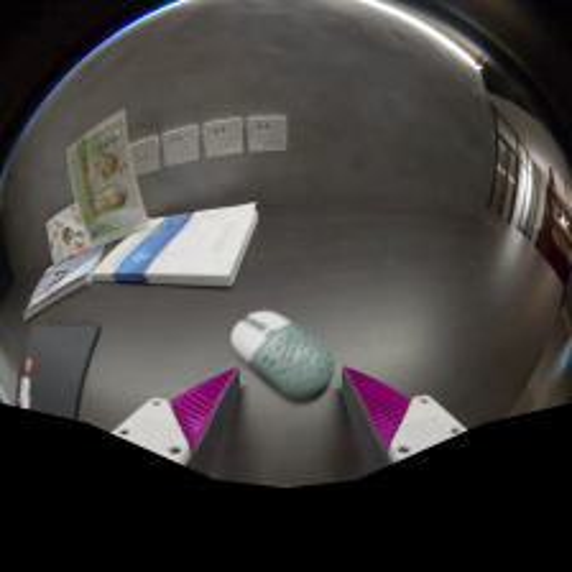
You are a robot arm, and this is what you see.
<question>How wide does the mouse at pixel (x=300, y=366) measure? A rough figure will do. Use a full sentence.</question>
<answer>The breadth of the mouse at pixel (x=300, y=366) is about 6 cm.</answer>
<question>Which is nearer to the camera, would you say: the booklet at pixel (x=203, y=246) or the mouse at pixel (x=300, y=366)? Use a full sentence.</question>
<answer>Comparing how far the booklet at pixel (x=203, y=246) and the mouse at pixel (x=300, y=366) are from the camera, the nearer is the mouse.</answer>
